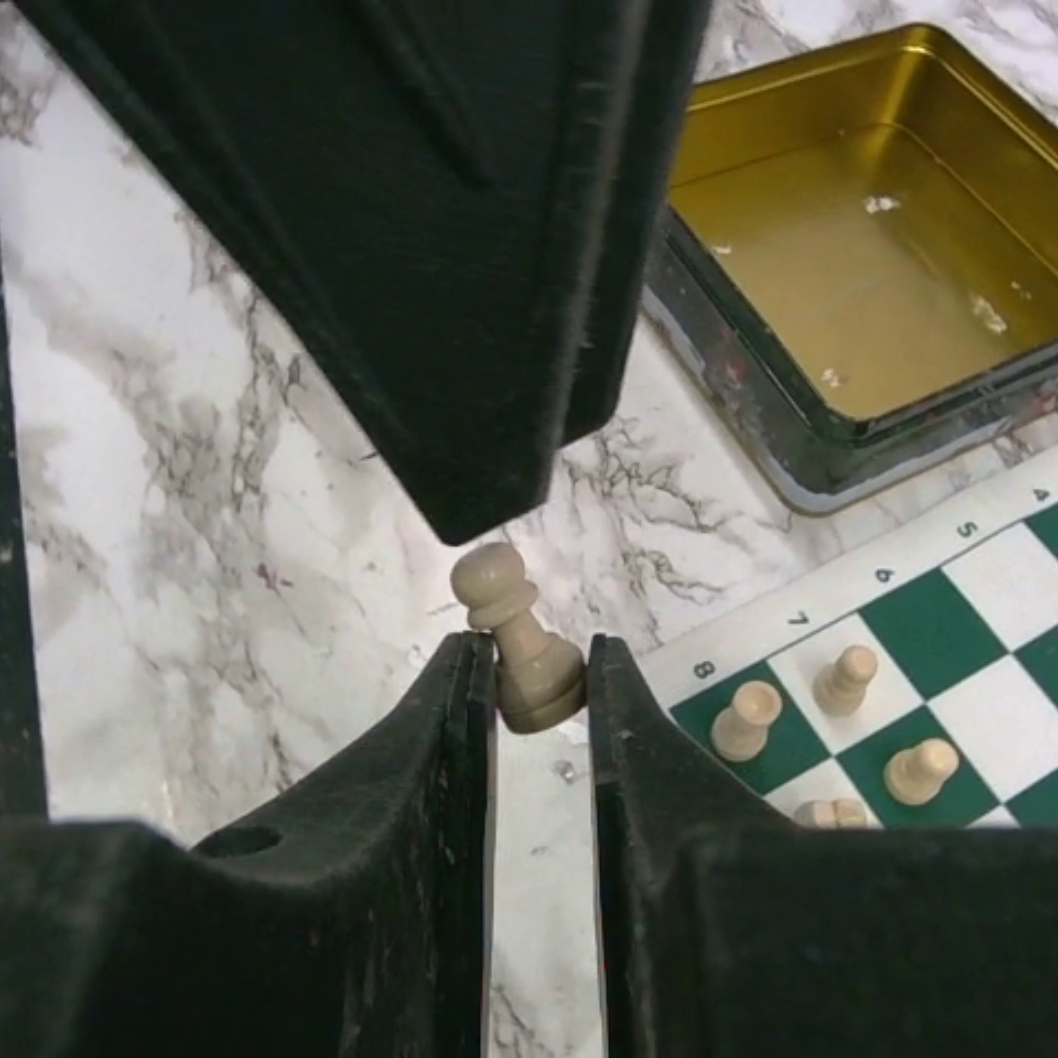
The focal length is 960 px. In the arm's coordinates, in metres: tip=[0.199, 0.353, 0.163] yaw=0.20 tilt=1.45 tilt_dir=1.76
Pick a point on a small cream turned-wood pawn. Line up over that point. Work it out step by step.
Small cream turned-wood pawn: pixel (536, 655)
Going straight down, the gripper lands at: (544, 656)
Offset right in the image: about -0.002 m
Offset up in the image: about -0.003 m
Image right, in the arm's axes = (cos(yaw), sin(yaw)) = (cos(0.20), sin(0.20)) = (0.980, 0.199)
Image up, in the arm's axes = (-sin(yaw), cos(yaw)) = (-0.199, 0.980)
Move = offset right * image right + offset up * image up = -0.002 * (0.980, 0.199) + (-0.003) * (-0.199, 0.980) = (-0.001, -0.003) m
Target = tip + move = (0.199, 0.353) + (-0.001, -0.003) = (0.198, 0.350) m
Length of the move = sqrt((-0.001)^2 + (-0.003)^2) = 0.003 m
Lined up to begin with (within 0.02 m)? 0.003 < 0.02, so yes
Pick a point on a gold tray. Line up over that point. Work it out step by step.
Gold tray: pixel (926, 241)
Going straight down, the gripper lands at: (544, 656)
Offset right in the image: about 0.164 m
Offset up in the image: about 0.267 m
Image right, in the arm's axes = (cos(yaw), sin(yaw)) = (cos(0.20), sin(0.20)) = (0.980, 0.199)
Image up, in the arm's axes = (-sin(yaw), cos(yaw)) = (-0.199, 0.980)
Move = offset right * image right + offset up * image up = 0.164 * (0.980, 0.199) + 0.267 * (-0.199, 0.980) = (0.108, 0.294) m
Target = tip + move = (0.199, 0.353) + (0.108, 0.294) = (0.307, 0.647) m
Length of the move = sqrt(0.108^2 + 0.294^2) = 0.313 m
Lined up to begin with (within 0.02 m)? 0.313 >= 0.02, so no
